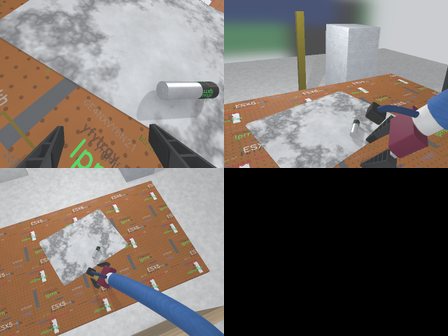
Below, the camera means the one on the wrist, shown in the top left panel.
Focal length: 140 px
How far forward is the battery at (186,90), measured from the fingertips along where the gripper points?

Around 4 cm forward.

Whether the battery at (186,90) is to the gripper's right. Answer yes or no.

yes

